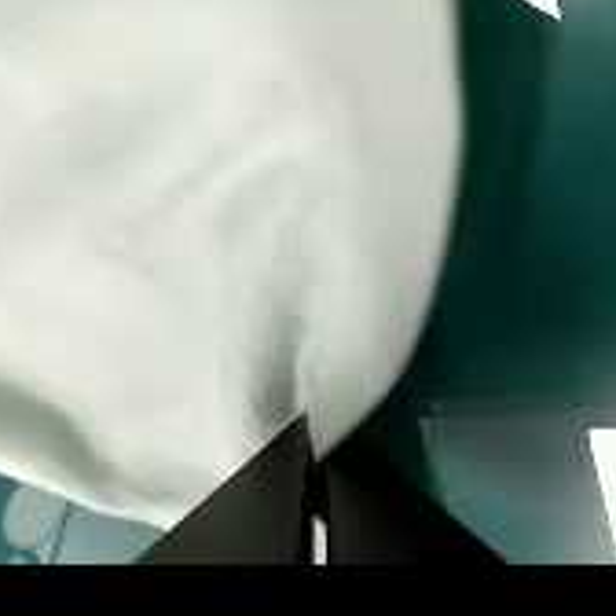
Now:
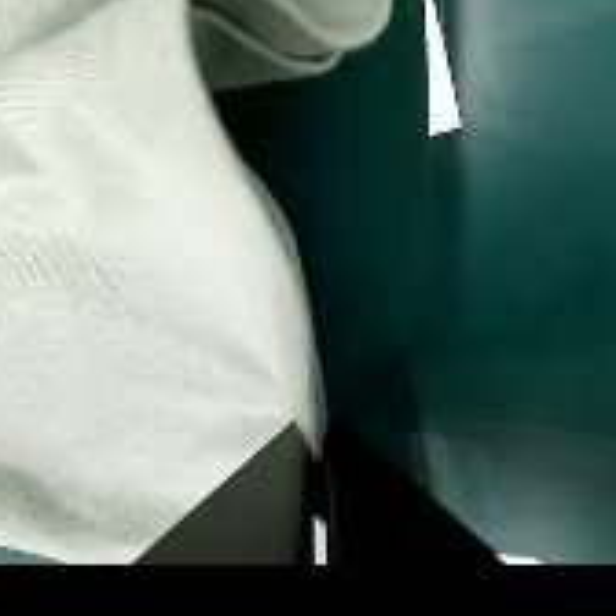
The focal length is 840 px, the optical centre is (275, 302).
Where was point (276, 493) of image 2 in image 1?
on the gripper
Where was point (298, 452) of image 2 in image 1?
on the gripper
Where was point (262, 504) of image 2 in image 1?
on the gripper
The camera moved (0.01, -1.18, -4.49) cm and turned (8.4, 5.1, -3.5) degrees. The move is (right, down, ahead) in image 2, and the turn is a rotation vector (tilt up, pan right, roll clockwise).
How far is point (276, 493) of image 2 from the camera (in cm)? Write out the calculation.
Match in image 1: it moves with the camera, so can't triangulate
Estimated depth ≈ 15.0 cm
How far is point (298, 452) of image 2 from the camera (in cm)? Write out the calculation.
Match in image 1: it moves with the camera, so can't triangulate
Estimated depth ≈ 17.0 cm
